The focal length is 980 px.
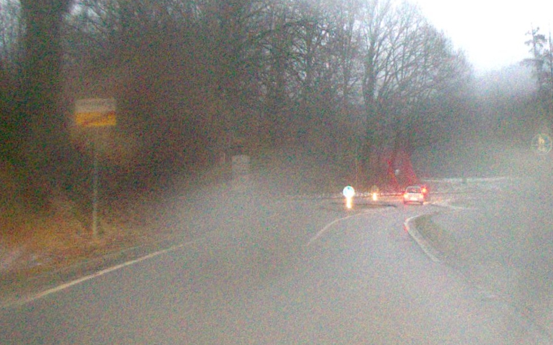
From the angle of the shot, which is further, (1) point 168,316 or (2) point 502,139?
(2) point 502,139

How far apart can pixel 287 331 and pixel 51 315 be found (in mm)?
2856

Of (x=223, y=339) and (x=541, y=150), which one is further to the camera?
(x=541, y=150)

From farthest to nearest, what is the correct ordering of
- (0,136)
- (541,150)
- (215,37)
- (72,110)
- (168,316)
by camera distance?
(215,37) > (541,150) > (72,110) > (0,136) > (168,316)

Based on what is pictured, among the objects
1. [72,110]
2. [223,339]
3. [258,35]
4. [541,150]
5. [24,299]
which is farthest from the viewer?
[258,35]

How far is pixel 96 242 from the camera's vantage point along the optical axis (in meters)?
20.6

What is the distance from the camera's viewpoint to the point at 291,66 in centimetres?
6313

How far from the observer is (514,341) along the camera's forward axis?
9574mm

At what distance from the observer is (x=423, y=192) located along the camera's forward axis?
256 feet

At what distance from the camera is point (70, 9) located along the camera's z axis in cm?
1864

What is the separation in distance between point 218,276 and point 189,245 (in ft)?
27.8

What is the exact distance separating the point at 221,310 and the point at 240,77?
42936 millimetres

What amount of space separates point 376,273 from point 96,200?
9.18m

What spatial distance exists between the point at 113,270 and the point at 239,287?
131 inches

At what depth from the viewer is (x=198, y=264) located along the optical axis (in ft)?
61.7

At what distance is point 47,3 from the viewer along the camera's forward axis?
60.3 ft

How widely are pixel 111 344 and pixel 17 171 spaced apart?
31.5 ft

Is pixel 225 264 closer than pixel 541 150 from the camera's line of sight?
Yes

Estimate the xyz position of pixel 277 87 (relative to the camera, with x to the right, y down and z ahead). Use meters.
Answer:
(0.09, -4.96, 60.43)

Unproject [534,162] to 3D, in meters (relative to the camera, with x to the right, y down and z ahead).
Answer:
(7.72, -0.27, 28.79)

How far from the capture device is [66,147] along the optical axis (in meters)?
20.8

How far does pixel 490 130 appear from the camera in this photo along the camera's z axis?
29036 mm

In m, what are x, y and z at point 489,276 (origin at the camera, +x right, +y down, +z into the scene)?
(3.60, 1.67, 16.32)
